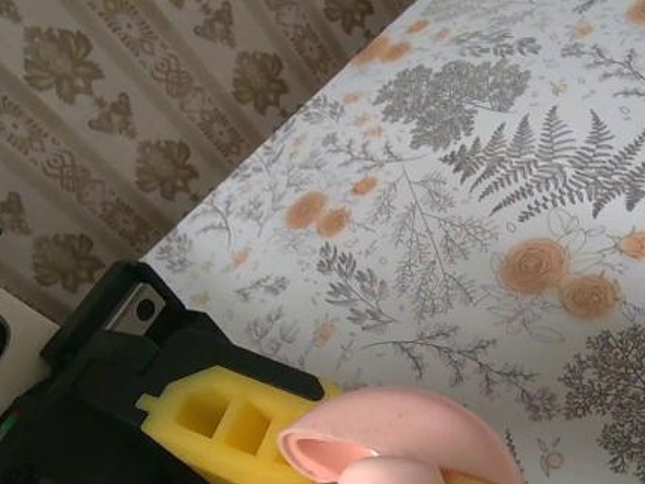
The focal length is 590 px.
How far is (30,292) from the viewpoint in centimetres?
63.5

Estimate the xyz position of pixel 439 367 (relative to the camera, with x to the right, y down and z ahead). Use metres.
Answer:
(0.065, 0.070, 0.319)

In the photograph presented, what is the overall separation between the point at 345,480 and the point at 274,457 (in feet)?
0.139

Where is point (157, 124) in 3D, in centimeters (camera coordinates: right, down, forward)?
(-17.0, -12.1, 64.2)

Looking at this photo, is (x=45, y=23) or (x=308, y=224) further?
(x=45, y=23)

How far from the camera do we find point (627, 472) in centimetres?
23.0

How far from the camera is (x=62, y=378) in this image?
0.465ft

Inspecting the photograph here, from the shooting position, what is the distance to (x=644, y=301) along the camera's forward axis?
0.276 meters

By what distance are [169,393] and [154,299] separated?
43mm

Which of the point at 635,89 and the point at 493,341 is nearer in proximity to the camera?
the point at 493,341

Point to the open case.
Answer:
[412, 447]

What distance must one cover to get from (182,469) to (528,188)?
294mm

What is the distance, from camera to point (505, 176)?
1.274 ft

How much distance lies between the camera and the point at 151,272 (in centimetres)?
16.9

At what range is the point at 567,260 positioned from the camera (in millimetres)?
317

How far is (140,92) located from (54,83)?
77 mm

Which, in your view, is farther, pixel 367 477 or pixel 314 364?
pixel 314 364

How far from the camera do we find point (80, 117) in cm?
60.6
